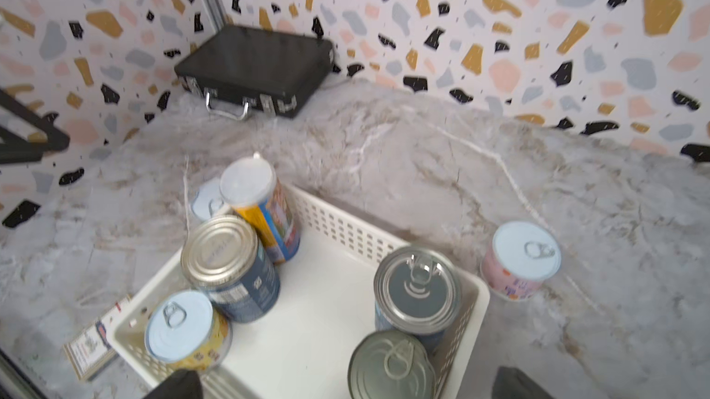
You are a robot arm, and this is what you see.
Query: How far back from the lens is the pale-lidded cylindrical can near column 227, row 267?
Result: The pale-lidded cylindrical can near column 227, row 267 sits about 33.1 cm away.
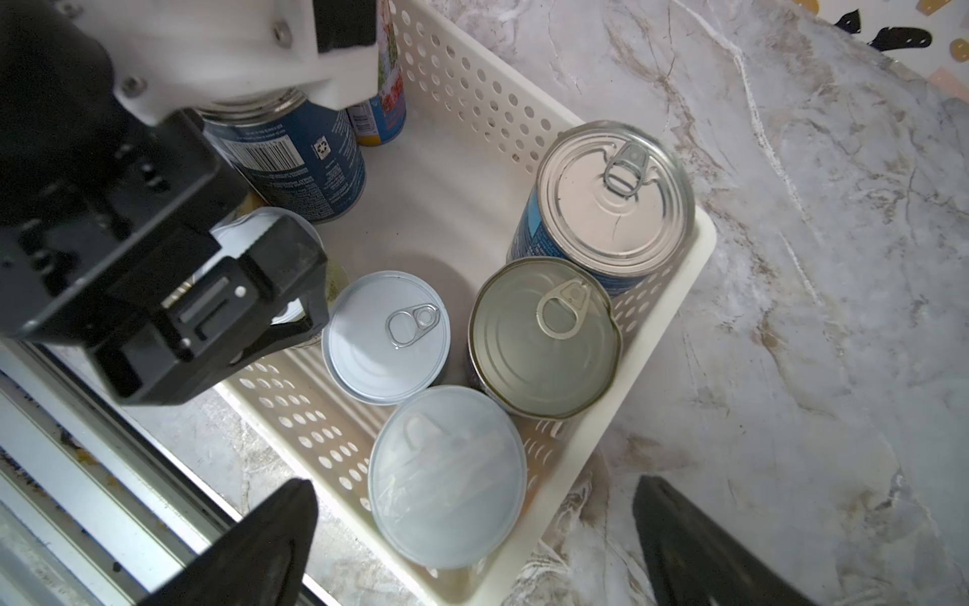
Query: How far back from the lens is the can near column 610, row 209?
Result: The can near column 610, row 209 sits about 18.2 cm away.
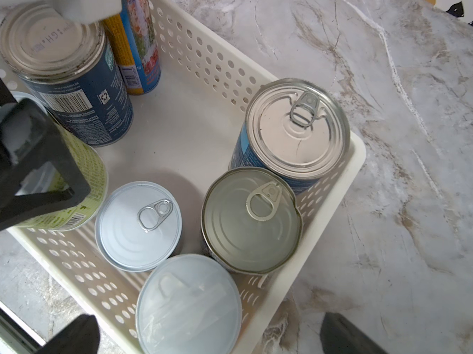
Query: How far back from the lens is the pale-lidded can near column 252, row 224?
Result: The pale-lidded can near column 252, row 224 sits about 17.1 cm away.
